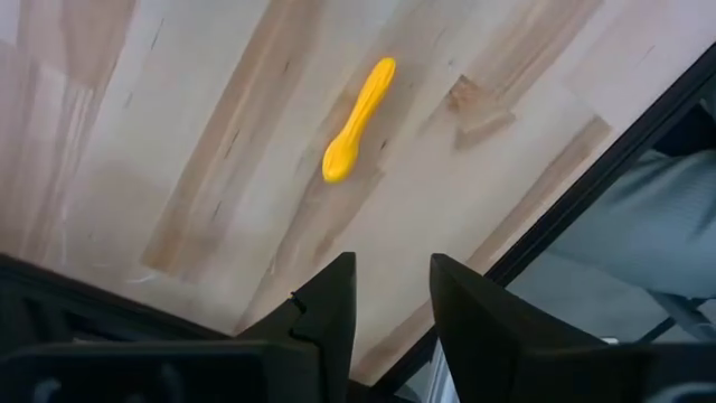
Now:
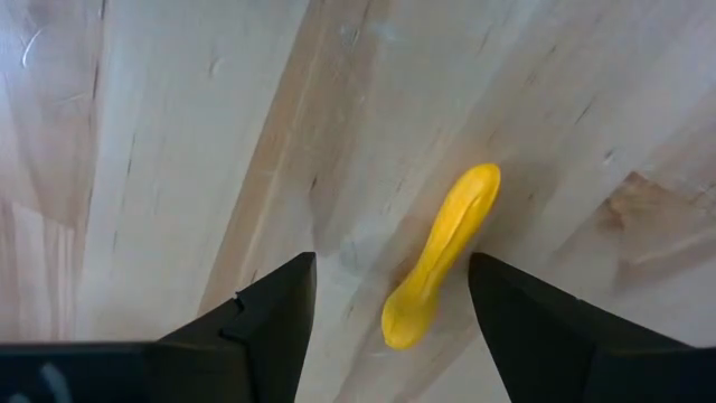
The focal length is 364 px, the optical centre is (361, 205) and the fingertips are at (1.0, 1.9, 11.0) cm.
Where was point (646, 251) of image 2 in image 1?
[470, 124]
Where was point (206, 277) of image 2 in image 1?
[197, 137]
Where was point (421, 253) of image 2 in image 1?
[349, 118]
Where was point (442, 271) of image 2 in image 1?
[360, 126]
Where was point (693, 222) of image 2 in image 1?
[490, 107]
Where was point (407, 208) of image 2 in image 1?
[343, 86]
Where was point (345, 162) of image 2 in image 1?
[308, 53]
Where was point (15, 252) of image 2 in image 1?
[32, 106]
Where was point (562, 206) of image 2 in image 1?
[428, 92]
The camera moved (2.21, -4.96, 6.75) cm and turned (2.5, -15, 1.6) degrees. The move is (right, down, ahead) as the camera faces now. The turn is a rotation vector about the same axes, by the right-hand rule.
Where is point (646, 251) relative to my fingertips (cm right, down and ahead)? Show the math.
In image 1: (470, 124)
Lens distortion: small
Without the rotation = (470, 124) rotated by (-2.5, 15, -1.6) degrees = (581, 127)
Parallax in y = 127 - 251 = -124 px
Pixels from centre = 127 - 205 = -78 px
Depth = (focal length * move down - pixels from centre * move ahead) / parallax = (364 * (-4.96) - (-78) * 6.75) / (-124) = (-1805.44 - (-526.5)) / (-124) = -1278.94 / (-124) = 10.3 cm
Right of the camera = (x - centre x) * depth / focal length = (646 - 361) * 10.3 / 364 = 8.1 cm
Down from the camera = (y - centre y) * depth / focal length = (251 - 205) * 10.3 / 364 = 1.3 cm
Offset = (right, down, depth) - fingertips = (8.1, 1.3, 10.3) - (1.0, 1.9, 11.0) = (7.1, -0.6, -0.7) cm
Between the fingers? no
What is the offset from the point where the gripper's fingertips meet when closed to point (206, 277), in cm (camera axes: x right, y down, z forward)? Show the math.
In image 1: (197, 137)
Lens distortion: small
Without the rotation = (197, 137) rotated by (-2.5, 15, -1.6) degrees = (301, 161)
Parallax in y = 161 - 277 = -116 px
Pixels from centre = 161 - 205 = -44 px
Depth = (focal length * move down - pixels from centre * move ahead) / parallax = (364 * (-4.96) - (-44) * 6.75) / (-116) = (-1805.44 - (-297)) / (-116) = -1508.44 / (-116) = 13.0 cm
Right of the camera = (x - centre x) * depth / focal length = (206 - 361) * 13.0 / 364 = -5.5 cm
Down from the camera = (y - centre y) * depth / focal length = (277 - 205) * 13.0 / 364 = 2.6 cm
Offset = (right, down, depth) - fingertips = (-5.5, 2.6, 13.0) - (1.0, 1.9, 11.0) = (-6.5, 0.7, 2.0) cm
Between the fingers? no
